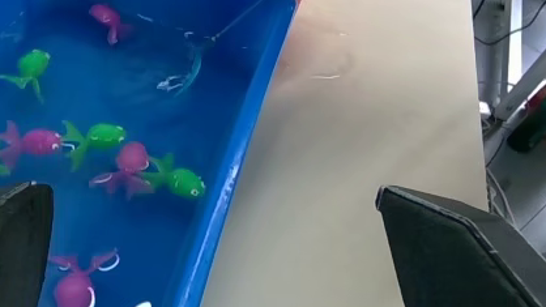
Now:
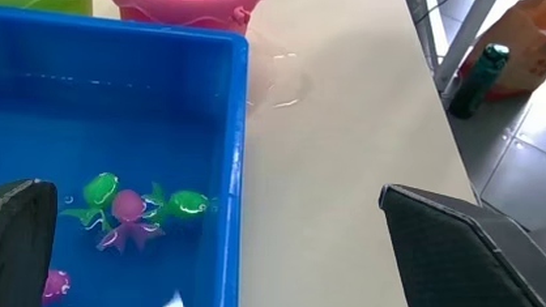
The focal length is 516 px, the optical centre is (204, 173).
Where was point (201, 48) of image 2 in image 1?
[252, 3]
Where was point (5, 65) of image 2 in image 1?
out of view
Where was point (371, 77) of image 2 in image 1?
[416, 70]
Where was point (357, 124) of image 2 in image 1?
[390, 109]
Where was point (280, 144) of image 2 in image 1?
[309, 110]
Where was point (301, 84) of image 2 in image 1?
[345, 62]
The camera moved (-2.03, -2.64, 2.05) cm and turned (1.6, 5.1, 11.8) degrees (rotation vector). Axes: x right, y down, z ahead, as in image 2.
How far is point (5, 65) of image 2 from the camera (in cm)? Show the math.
Same point in image 1: out of view, so can't triangulate
Estimated depth ≈ 35.0 cm
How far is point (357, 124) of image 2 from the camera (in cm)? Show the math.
Same point in image 1: (390, 109)
Lens distortion: small
Without the rotation = (390, 109) rotated by (-1.6, -5.1, -11.8) degrees = (324, 94)
Parallax in x = 324 - 357 = -33 px
Pixels from centre = 324 - 204 = 120 px
Depth = (focal length * move right - pixels from centre * move ahead) / parallax = (516 * (-2.03) - 120 * 2.05) / (-33) = (-1047.48 - 246) / (-33) = -1293.48 / (-33) = 39.2 cm
